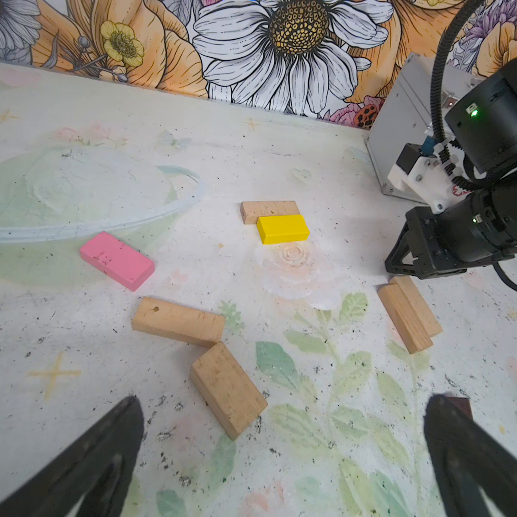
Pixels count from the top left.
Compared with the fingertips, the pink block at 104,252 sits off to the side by 6.6 in to the left.
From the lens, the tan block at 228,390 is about 8.6 in away.
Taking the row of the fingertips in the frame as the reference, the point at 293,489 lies below it.
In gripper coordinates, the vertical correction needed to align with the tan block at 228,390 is 3.9 in down.
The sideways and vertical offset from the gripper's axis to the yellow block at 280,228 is 0.1 in to the left and 2.0 in down.
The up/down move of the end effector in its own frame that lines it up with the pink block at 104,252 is 1.5 in down.
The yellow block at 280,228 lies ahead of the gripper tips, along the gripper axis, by 10.5 in.
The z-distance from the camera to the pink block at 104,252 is 10.8 in.
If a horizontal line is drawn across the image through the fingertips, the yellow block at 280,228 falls above it.
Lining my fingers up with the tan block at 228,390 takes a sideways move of 1.6 in to the left.
